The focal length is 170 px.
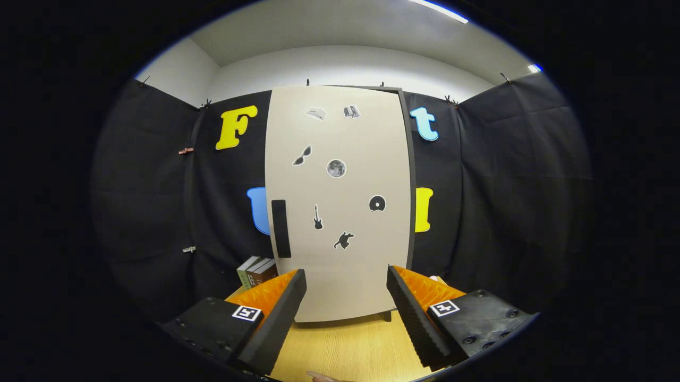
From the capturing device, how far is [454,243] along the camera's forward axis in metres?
1.08

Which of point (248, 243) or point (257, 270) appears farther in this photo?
point (248, 243)

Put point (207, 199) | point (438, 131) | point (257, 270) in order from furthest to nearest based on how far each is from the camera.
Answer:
point (438, 131) > point (207, 199) > point (257, 270)

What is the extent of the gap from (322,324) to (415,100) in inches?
59.90

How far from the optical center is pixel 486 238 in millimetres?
826

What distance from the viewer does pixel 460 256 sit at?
1024 mm

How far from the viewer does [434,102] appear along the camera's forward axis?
96.3cm

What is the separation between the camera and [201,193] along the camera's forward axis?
75.3 centimetres

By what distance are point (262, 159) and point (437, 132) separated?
3.587 feet

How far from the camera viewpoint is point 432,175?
100.8 cm

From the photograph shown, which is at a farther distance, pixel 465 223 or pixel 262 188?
pixel 465 223

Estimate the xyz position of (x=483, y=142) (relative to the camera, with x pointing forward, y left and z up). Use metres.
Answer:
(0.808, -0.899, 0.410)

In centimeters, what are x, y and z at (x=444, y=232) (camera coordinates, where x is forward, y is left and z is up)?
(105.9, -69.9, -27.5)

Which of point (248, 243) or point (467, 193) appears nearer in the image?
point (248, 243)

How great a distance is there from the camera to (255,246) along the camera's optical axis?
816 mm

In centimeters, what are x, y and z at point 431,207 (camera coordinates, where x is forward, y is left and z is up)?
(102.8, -55.8, -7.3)

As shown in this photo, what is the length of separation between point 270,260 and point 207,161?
730 millimetres

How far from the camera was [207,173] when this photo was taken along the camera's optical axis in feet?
2.47

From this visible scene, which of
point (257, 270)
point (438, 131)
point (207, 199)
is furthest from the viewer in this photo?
point (438, 131)

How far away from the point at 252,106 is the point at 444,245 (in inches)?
64.58

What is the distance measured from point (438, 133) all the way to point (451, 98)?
468 millimetres

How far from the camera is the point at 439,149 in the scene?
3.262 ft

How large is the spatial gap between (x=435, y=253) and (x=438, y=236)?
0.15m
